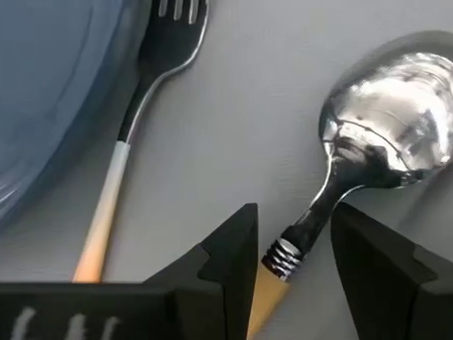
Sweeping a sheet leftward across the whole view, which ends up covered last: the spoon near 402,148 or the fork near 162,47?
The fork

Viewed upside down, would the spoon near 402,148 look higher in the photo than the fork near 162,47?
Yes

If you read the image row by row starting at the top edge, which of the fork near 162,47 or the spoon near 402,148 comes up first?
The fork

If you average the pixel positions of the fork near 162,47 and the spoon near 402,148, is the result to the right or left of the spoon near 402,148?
Left

